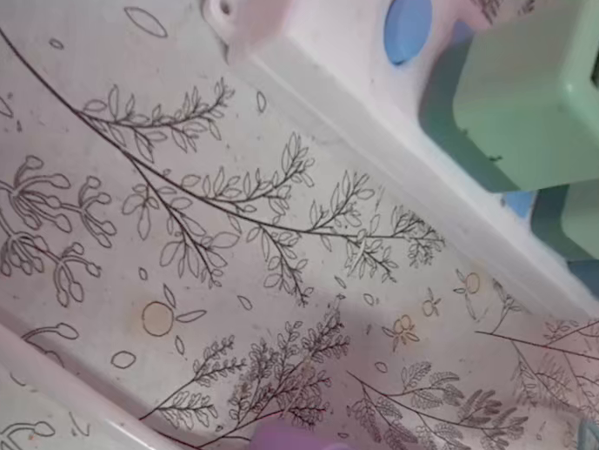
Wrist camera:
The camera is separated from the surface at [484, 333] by 0.233 meters.
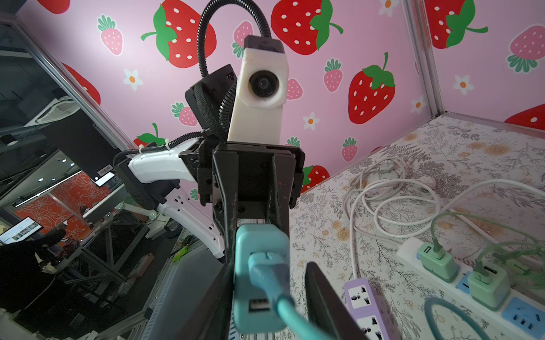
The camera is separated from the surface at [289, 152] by 0.161 meters.
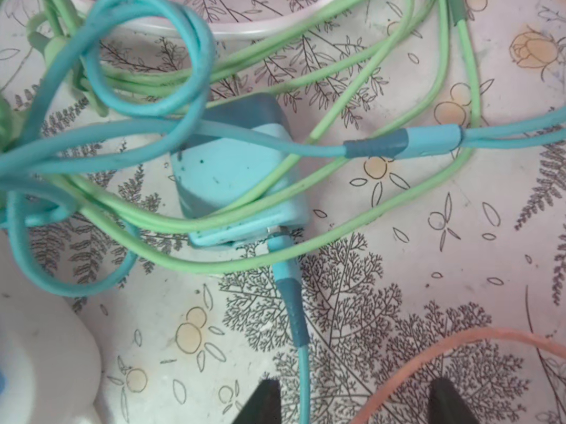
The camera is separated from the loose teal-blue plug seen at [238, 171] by 0.128 meters.
